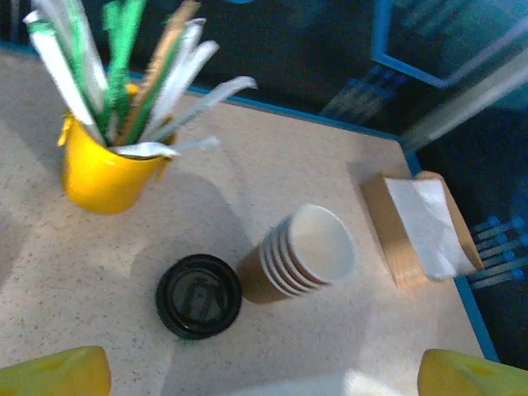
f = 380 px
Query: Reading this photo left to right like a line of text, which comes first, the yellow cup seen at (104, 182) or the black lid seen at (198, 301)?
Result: The yellow cup.
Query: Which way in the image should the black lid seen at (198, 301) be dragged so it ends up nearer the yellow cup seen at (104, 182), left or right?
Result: Left.
